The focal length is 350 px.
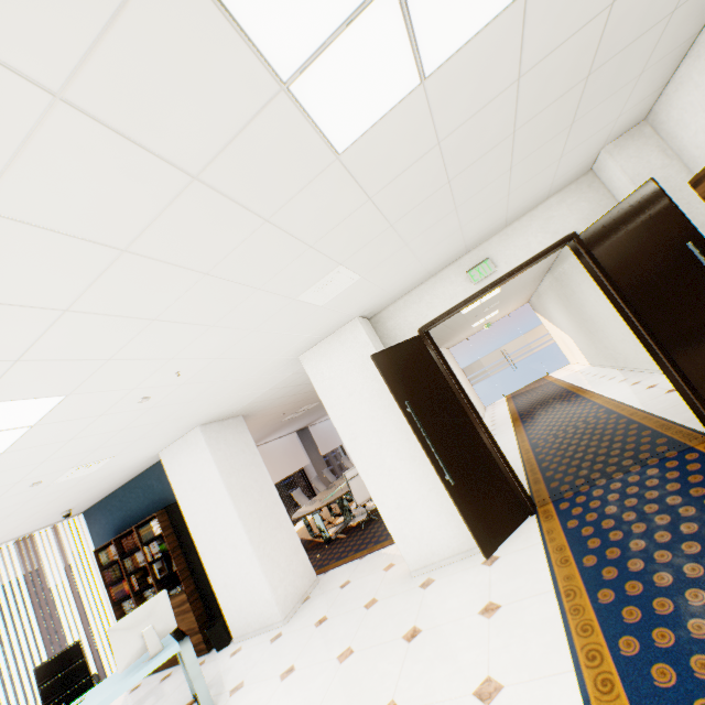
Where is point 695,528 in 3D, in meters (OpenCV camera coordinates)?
(2.48, 1.27, 2.54)

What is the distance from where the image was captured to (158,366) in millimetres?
2877

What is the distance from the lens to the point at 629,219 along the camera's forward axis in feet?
11.1

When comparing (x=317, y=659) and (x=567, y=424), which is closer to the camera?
(x=317, y=659)

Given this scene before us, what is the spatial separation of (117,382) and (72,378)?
1.30ft

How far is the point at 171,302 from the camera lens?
2.18 metres

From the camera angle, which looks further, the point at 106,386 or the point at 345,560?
the point at 345,560

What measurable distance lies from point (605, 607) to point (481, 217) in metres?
3.27

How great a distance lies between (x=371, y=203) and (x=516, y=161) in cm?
138

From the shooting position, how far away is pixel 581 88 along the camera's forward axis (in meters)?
2.33

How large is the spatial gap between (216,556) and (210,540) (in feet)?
0.81

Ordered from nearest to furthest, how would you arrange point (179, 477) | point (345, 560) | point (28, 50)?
point (28, 50), point (179, 477), point (345, 560)

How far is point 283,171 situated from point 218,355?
2.07 m

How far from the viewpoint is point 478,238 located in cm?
405

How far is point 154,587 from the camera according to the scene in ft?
18.7

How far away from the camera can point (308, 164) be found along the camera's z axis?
1727 mm

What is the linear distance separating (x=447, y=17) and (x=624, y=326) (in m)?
7.39

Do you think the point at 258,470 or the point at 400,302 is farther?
the point at 258,470

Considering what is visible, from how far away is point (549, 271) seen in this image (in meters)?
9.32

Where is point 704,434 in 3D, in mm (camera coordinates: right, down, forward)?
(3684, 859, 3689)

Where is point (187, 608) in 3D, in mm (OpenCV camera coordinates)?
(-2513, 3908, 5379)

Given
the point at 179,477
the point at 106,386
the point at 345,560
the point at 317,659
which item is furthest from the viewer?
the point at 345,560

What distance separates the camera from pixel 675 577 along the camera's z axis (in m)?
2.24
